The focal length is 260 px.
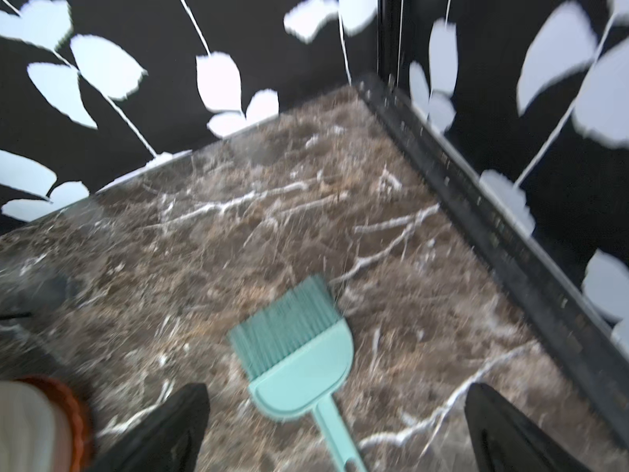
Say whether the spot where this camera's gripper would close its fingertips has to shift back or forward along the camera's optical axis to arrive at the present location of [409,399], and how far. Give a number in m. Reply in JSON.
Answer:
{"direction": "forward", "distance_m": 0.158}

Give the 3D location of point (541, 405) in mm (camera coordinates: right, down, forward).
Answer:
(211, 146, 225)

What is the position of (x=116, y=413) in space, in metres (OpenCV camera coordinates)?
(-0.224, 0.189, 0.314)

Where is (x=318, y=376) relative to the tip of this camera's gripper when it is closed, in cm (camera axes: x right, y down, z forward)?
(-0.3, 8.7, 18.4)

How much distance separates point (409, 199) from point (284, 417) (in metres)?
0.29

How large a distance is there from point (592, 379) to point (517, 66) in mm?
309

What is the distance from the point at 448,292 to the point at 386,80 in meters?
0.43

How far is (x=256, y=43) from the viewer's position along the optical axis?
1.447 feet

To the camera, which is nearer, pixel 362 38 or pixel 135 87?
pixel 135 87

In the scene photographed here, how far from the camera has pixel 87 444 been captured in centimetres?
29.6

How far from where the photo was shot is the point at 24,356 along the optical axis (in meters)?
0.38

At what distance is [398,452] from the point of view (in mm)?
235

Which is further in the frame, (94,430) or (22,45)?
(22,45)

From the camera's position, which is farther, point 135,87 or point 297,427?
point 135,87

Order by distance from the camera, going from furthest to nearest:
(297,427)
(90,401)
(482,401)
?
(90,401)
(297,427)
(482,401)

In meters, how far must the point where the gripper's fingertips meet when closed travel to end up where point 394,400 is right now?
0.20

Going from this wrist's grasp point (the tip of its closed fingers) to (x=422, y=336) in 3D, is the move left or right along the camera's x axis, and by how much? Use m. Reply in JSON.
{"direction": "right", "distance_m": 0.110}

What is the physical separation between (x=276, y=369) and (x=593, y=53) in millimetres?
400

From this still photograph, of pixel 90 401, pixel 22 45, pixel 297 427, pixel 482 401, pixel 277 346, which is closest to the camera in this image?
pixel 482 401

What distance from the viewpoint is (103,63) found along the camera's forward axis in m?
0.40

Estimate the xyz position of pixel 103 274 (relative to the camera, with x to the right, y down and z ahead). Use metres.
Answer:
(-0.311, 0.054, 0.415)

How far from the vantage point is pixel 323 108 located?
1.597 feet

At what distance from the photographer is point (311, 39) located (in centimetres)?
46.1

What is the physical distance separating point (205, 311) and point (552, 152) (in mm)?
446

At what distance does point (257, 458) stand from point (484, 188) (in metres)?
0.44

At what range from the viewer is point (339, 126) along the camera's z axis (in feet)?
1.50

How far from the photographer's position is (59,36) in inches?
14.64
